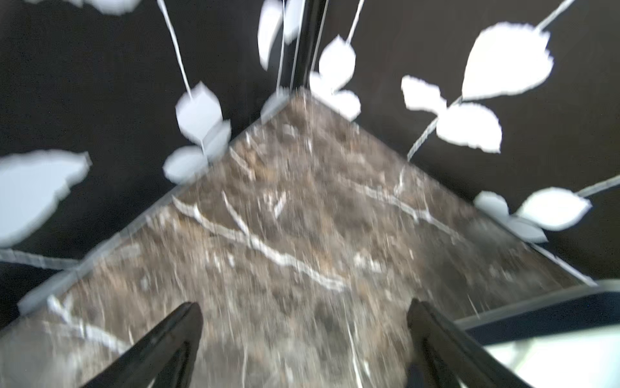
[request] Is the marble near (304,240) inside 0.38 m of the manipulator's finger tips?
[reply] Yep
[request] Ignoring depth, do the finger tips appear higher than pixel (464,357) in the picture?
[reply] Yep
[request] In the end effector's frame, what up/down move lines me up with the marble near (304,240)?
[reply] Down: 0.131 m
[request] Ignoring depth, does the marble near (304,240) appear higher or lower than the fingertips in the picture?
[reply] Higher
